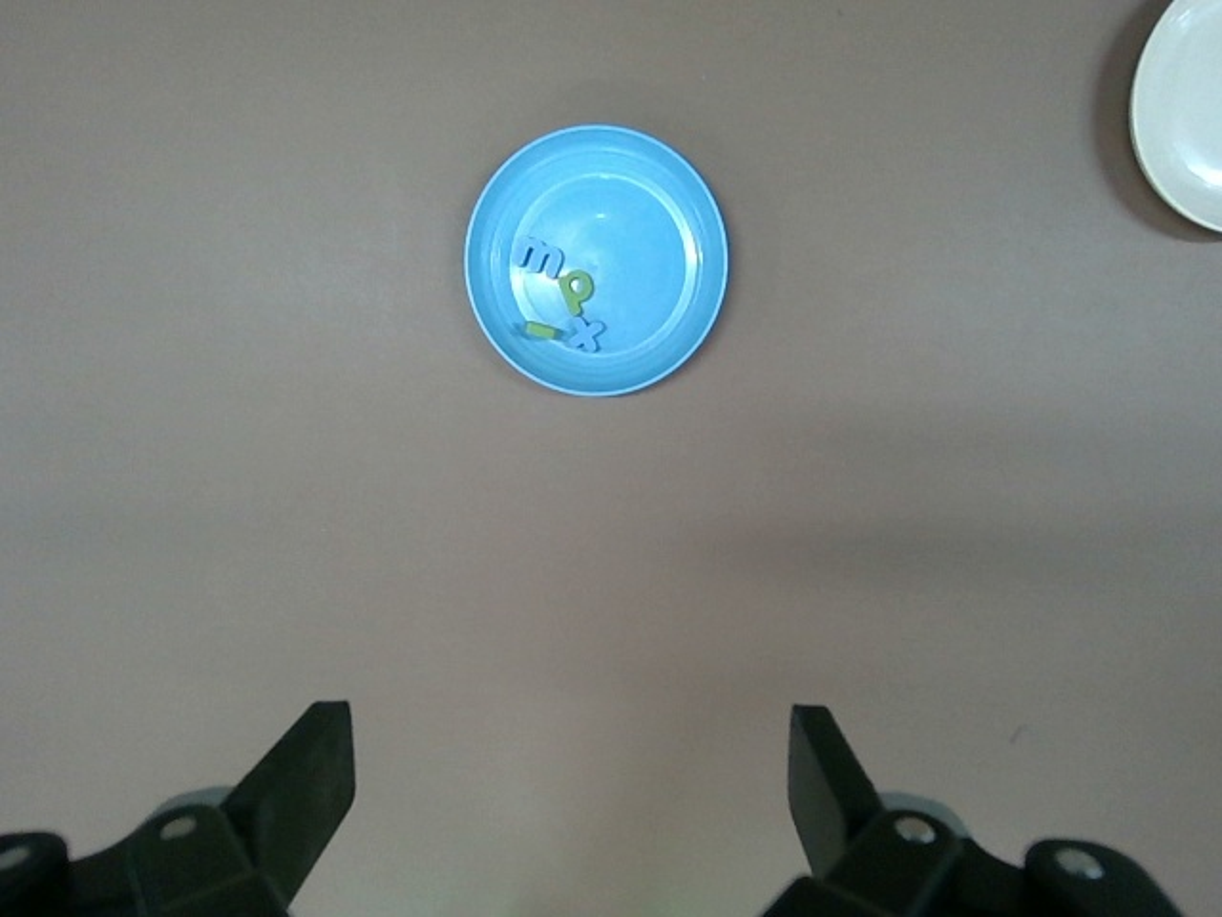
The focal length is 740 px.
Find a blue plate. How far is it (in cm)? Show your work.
Position in the image: (596, 237)
Edge pixels: (597, 127), (597, 394)
Span in pixels = 394 − 127 = 267 px
Actual span ≈ 19.8 cm
Depth = focal length × actual span ÷ span in pixels = 740 × 19.8 ÷ 267 = 54.9 cm
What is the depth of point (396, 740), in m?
0.652
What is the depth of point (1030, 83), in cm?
54.8
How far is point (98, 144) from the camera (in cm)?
57.7
